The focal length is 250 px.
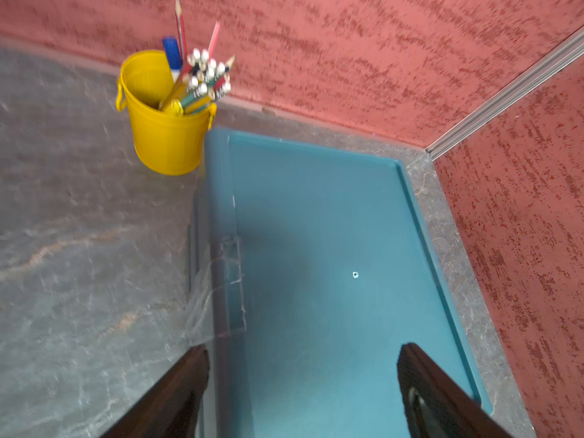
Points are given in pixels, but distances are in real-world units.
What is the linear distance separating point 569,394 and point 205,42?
94.9 cm

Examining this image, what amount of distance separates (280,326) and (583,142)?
0.725 meters

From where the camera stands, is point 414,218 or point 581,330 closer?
point 414,218

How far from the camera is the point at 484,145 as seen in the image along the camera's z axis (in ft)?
2.105

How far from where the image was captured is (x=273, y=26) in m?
0.397

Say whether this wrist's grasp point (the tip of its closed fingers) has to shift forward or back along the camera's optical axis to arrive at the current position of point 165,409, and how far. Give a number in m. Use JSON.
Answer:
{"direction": "back", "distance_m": 0.027}

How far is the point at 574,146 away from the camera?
0.489 m

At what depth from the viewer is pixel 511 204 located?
587 millimetres

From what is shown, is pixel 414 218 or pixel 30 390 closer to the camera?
pixel 414 218

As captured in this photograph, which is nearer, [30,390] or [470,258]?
[30,390]

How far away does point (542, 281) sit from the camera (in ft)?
1.740

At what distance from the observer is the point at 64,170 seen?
0.321m

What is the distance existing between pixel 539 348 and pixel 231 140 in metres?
0.774

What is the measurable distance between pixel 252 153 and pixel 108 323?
258mm

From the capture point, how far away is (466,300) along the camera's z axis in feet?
1.797

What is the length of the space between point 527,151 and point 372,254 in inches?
25.63

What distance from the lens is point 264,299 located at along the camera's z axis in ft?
0.448

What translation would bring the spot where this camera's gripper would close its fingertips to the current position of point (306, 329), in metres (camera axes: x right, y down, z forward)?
(0.004, 0.009, 0.045)

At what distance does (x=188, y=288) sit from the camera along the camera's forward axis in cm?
32.7

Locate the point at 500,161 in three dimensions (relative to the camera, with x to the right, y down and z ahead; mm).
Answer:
(539, -138, 611)

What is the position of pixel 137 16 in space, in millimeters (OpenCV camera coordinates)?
(-223, -275, 365)

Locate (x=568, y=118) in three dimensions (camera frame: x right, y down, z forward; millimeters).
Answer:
(591, -202, 497)

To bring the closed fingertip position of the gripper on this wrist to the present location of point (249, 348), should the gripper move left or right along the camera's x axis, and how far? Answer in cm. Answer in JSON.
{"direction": "left", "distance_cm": 2.5}

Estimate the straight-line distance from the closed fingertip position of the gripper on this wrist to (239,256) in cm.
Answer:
6.2

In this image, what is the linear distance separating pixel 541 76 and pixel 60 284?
3.036 ft

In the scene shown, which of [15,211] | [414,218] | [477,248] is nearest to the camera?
[414,218]

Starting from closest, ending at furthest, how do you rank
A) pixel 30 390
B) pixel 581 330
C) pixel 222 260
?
1. pixel 222 260
2. pixel 30 390
3. pixel 581 330
